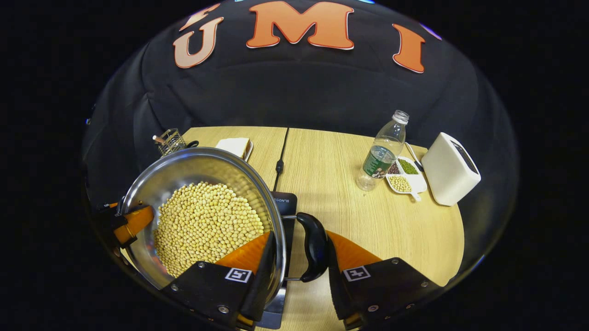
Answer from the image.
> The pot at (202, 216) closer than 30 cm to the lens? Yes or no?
Yes
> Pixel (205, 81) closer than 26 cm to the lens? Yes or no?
No
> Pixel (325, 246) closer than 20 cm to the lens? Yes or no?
Yes
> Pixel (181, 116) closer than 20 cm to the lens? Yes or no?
No
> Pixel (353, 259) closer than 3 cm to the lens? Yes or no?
No
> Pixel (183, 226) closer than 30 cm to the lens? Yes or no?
Yes
